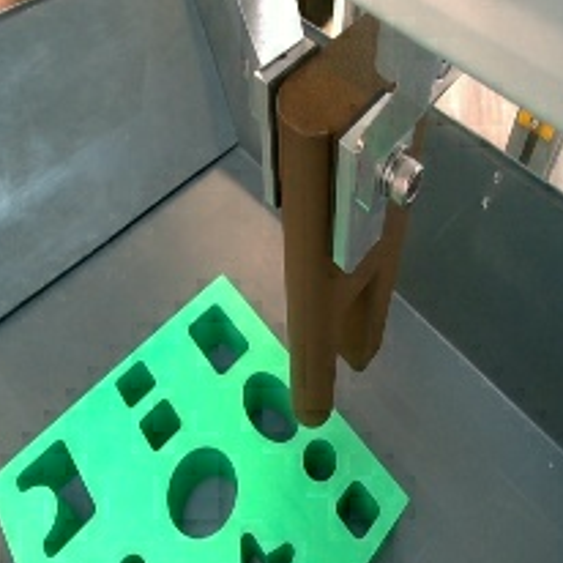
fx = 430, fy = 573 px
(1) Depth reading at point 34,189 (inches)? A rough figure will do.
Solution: ~18 in
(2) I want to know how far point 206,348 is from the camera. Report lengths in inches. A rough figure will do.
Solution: ~17 in
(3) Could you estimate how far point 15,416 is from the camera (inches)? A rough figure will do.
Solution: ~16 in
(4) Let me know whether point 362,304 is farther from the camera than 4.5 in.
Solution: yep
